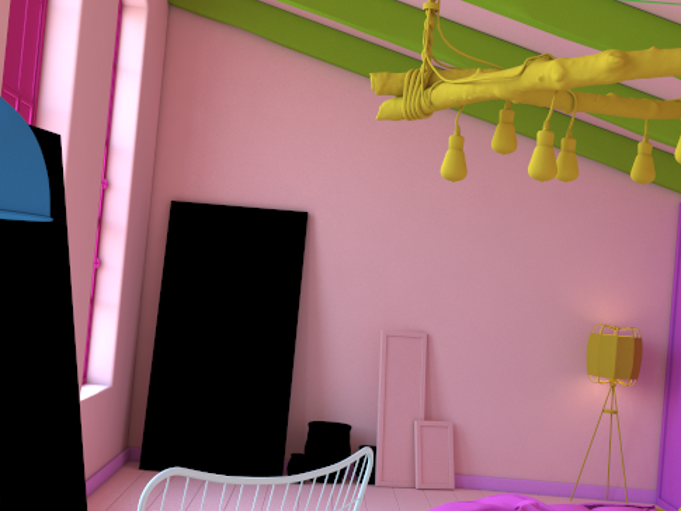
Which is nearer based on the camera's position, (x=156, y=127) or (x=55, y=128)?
(x=55, y=128)

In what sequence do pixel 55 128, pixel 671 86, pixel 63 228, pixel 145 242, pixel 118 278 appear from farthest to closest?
pixel 145 242, pixel 118 278, pixel 671 86, pixel 55 128, pixel 63 228

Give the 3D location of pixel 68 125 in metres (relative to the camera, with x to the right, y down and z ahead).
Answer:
(-1.55, -0.74, 7.17)

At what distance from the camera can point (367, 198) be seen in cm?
1055

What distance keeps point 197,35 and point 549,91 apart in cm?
615

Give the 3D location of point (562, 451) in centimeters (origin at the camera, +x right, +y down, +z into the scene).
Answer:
(188, 166, 1052)

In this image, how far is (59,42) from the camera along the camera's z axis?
718 centimetres

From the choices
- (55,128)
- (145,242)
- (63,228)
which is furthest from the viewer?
(145,242)

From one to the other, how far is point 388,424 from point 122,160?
304 centimetres

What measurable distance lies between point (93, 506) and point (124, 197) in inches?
94.2

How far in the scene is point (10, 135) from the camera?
9.09 feet

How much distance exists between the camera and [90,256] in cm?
811

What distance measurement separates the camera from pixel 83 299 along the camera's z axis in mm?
8002

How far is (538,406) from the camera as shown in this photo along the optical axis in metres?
10.5

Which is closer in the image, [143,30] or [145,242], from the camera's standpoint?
[143,30]

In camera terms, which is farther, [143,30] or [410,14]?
[143,30]

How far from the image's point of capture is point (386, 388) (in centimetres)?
1031

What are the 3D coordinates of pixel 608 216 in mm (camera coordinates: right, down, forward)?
(2293, -330, 10569)

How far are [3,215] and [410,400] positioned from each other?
24.6 ft

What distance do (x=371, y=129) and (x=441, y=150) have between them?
62cm

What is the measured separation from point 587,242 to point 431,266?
1.35m

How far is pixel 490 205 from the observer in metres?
10.6

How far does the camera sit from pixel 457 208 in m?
10.6
